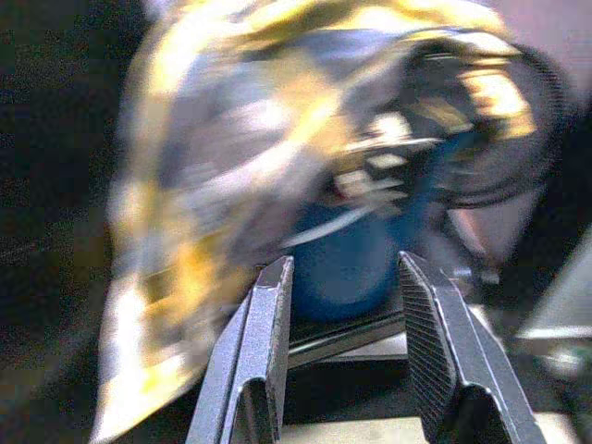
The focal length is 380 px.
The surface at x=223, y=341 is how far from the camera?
3.0 inches
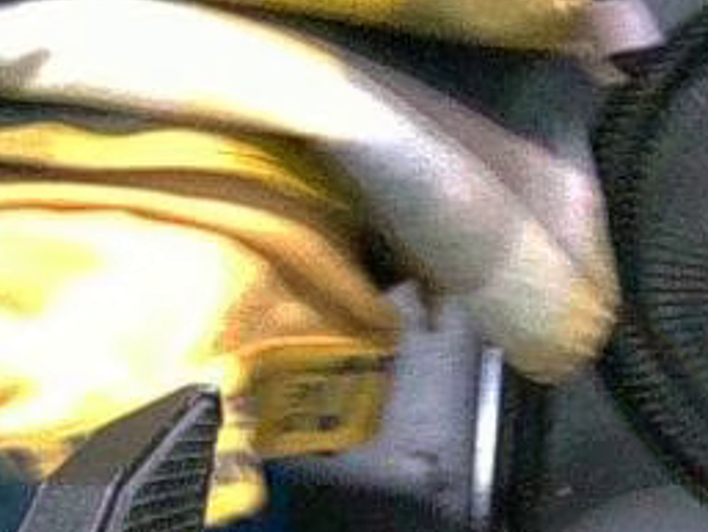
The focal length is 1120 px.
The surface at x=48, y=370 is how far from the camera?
8.9 inches
